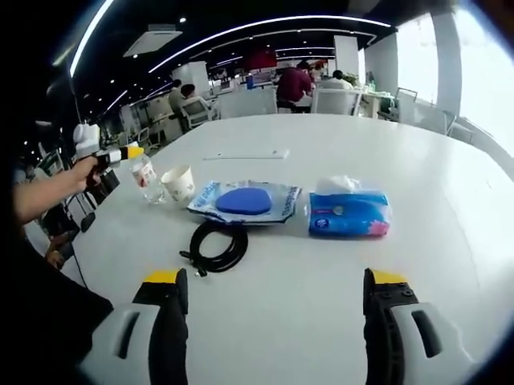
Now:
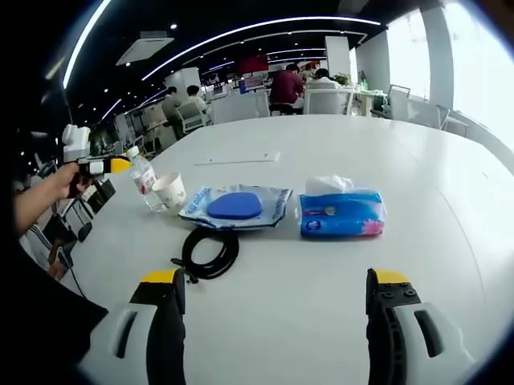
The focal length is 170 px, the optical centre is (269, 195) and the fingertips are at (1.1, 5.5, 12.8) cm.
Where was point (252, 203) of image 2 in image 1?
[262, 199]
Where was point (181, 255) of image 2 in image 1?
[189, 248]
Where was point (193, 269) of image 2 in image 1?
[201, 262]
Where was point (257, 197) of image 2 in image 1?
[267, 193]
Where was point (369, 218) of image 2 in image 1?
[375, 219]
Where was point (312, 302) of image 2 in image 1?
[318, 298]
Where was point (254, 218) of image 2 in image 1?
[264, 214]
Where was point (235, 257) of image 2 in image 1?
[244, 251]
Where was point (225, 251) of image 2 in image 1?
[234, 246]
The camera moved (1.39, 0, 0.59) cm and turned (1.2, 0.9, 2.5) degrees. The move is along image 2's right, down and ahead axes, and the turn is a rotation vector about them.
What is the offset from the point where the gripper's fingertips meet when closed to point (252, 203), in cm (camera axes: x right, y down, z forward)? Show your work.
Match in image 1: (262, 199)
Lens distortion: small
With the camera's turn undone = (262, 199) rotated by (-1.2, -0.9, -2.5) degrees = (260, 203)
Shift in x = 260 − 252 = 8 px, too small to triangulate
Depth ≈ 33.4 cm
Right of the camera = (x − centre x) × depth ÷ focal length = (252 − 269) × 33.4 ÷ 170 = -3.3 cm
Down from the camera = (y − centre y) × depth ÷ focal length = (203 − 195) × 33.4 ÷ 170 = 1.6 cm
From the fingertips = (right, down, depth) − fingertips = (-3.3, 1.6, 33.4) − (1.1, 5.5, 12.8) = (-4.4, -3.9, 20.6) cm
If I closed now, would that point be between the fingertips? no
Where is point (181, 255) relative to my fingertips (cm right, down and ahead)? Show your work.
Match in image 1: (189, 248)
Lens distortion: too large to triangulate
Depth ≈ 26.3 cm
Right of the camera ≈ -15.7 cm
Down from the camera ≈ 10.8 cm
From the fingertips = (right, down, depth) − fingertips = (-15.7, 10.8, 26.3) − (1.1, 5.5, 12.8) = (-16.8, 5.3, 13.5) cm
If I closed now, would that point be between the fingertips? no
